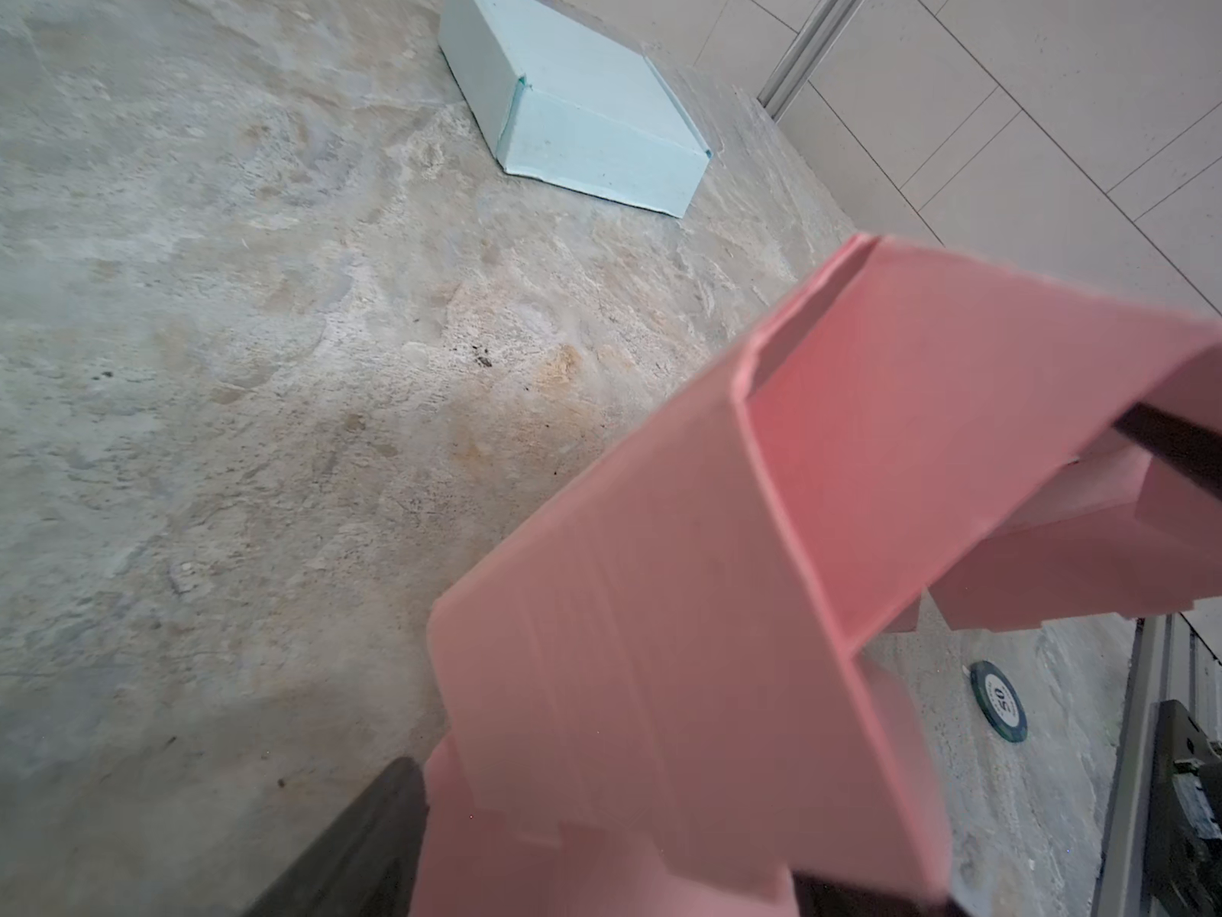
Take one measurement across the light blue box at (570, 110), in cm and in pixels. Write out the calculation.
Physical span ≈ 17.9 cm
Edge pixels: (440, 43), (700, 178)
Apparent span = √((700 - 440)² + (178 - 43)²) = 293 px
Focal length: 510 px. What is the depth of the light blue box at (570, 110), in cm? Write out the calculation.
Distance from the camera = focal length × physical span / apparent span = 510 × 17.9 / 293 = 31.2 cm
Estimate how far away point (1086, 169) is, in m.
0.530
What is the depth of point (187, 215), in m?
0.176
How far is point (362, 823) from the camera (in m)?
0.075
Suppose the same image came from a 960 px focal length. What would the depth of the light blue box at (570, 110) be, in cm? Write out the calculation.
Distance from the camera = focal length × physical span / apparent span = 960 × 17.9 / 293 = 58.6 cm
